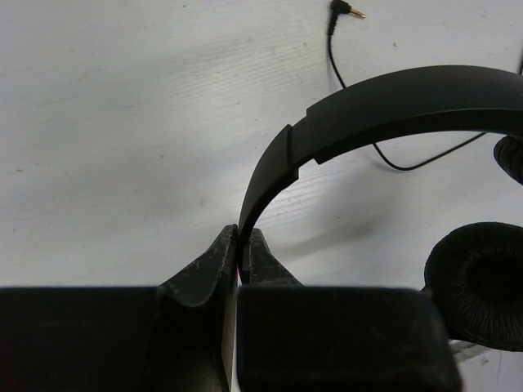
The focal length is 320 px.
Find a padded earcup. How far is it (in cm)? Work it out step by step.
Pixel: (475, 265)
Opposite edges: (473, 224), (473, 342)
Apparent span = 342 - 224 = 118 px
True span: about 6.4 cm
Depth = focal length * true span / apparent span = 320 * 6.4 / 118 = 17.4 cm
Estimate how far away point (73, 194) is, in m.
0.226
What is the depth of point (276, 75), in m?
0.234
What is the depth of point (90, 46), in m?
0.208
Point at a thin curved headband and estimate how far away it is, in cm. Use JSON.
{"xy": [426, 100], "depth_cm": 8.1}
